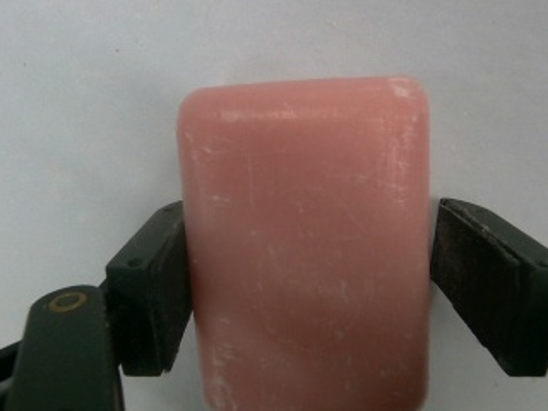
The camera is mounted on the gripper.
From this vantage point, how far off is the point at (x=160, y=273) (centimeters)? Answer: Estimated at 6.6 cm.
From this vantage point, how far off is the point at (x=88, y=122) (centimeters)? Answer: Estimated at 10.4 cm.
From this vantage point, how far off is the point at (x=161, y=329) (centimeters)? Answer: Estimated at 6.7 cm.
From this vantage point, how far off is the point at (x=437, y=377) (centimeters)? Answer: Estimated at 10.6 cm.
From this vantage point, how far off is the point at (x=531, y=348) (centimeters)? Answer: Estimated at 6.4 cm.
From this vantage point, how far off is the point at (x=17, y=226) (centimeters)? Answer: Estimated at 11.1 cm.
From this vantage point, how far off is the point at (x=482, y=394) (centimeters)? Answer: I'd estimate 10.6 cm.
